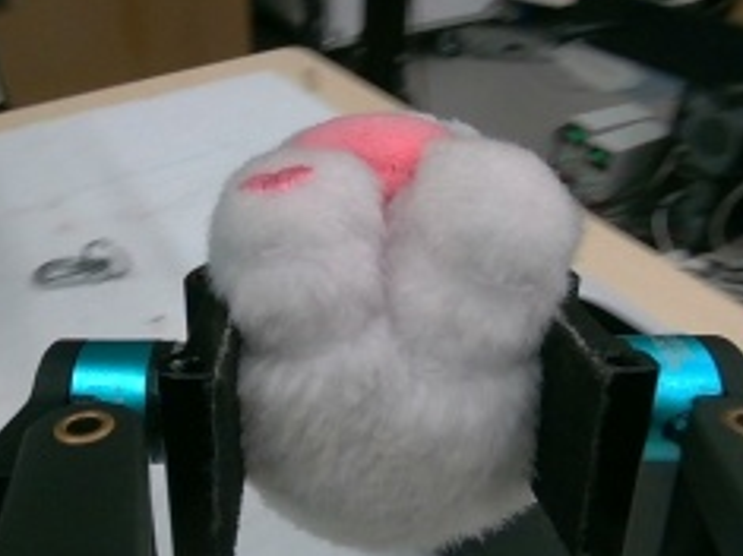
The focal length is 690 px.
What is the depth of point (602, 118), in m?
1.733
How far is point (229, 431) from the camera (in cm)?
7.6
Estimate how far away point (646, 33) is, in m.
0.257
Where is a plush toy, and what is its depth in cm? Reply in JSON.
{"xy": [393, 229], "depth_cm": 8.1}
